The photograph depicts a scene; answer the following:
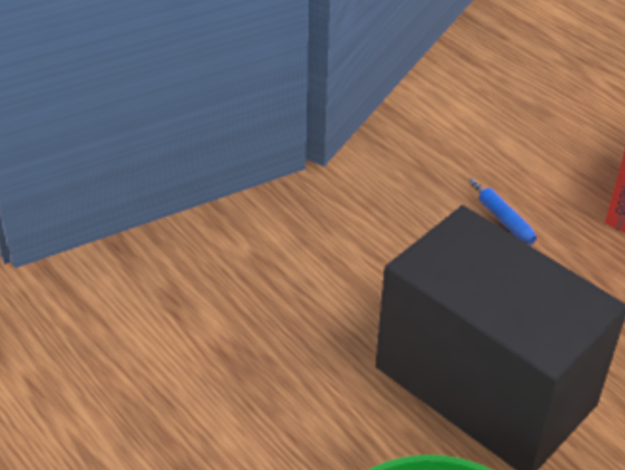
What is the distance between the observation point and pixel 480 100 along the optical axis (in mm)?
675

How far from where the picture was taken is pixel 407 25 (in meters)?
0.656

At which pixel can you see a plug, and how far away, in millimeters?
(505, 213), 590 millimeters

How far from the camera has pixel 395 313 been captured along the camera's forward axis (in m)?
0.488

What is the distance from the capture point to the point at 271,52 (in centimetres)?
55.8
